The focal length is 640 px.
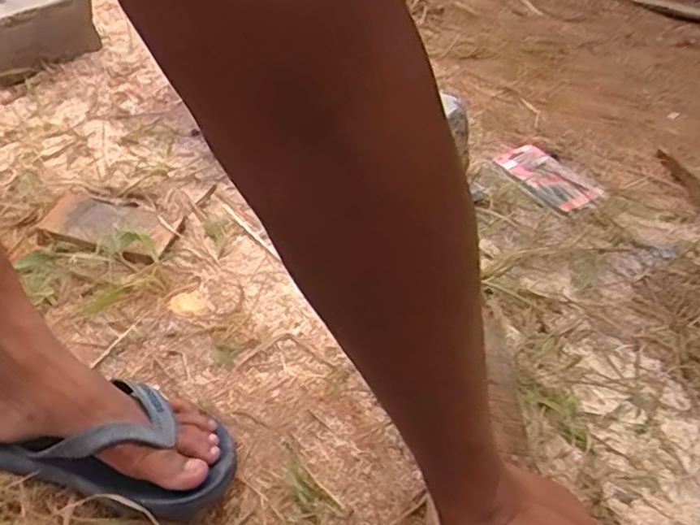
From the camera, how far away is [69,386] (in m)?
0.489

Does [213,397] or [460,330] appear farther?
[213,397]

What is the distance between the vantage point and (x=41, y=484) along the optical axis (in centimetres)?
50.9

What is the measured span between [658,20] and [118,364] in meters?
1.049

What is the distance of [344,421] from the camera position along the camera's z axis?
56.4 cm

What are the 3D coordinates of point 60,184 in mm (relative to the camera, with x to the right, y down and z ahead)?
(-362, -97, 802)

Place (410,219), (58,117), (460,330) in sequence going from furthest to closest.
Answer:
1. (58,117)
2. (460,330)
3. (410,219)

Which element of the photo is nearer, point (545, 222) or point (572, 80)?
point (545, 222)

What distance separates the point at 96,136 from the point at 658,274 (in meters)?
0.727

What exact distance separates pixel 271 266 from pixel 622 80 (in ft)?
2.254

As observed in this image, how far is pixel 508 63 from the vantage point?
3.663ft

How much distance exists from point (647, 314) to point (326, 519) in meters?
0.391

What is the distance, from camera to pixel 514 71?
107.5cm

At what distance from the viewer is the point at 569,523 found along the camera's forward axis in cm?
32.2

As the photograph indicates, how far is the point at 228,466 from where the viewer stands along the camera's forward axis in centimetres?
49.7

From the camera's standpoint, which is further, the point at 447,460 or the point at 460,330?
the point at 447,460

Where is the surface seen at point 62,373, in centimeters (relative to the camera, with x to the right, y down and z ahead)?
(-22.0, 8.5, 49.1)

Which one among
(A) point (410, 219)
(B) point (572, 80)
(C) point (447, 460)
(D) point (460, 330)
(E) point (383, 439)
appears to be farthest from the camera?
(B) point (572, 80)

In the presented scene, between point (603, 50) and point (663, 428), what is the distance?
787mm

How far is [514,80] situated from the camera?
106.2 centimetres

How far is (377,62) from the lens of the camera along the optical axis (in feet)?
0.623

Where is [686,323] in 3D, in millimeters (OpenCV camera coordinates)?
(342, 61, 652)

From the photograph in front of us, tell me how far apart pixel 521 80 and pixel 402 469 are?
2.380 ft
